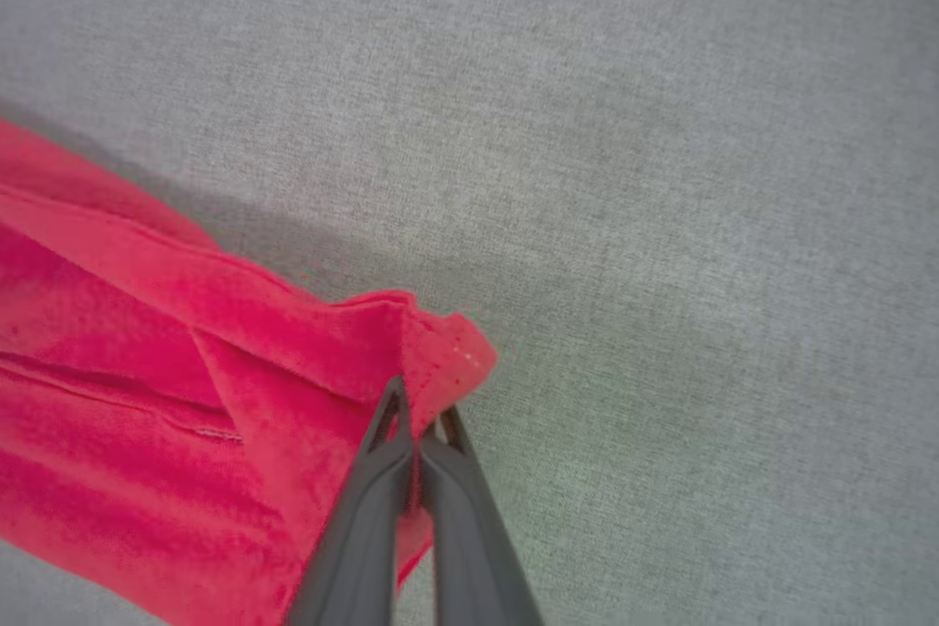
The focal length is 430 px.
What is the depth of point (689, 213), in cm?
14.8
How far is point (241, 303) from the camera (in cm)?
13.2
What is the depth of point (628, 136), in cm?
15.3
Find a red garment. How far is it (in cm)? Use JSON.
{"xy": [116, 392], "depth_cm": 15.3}
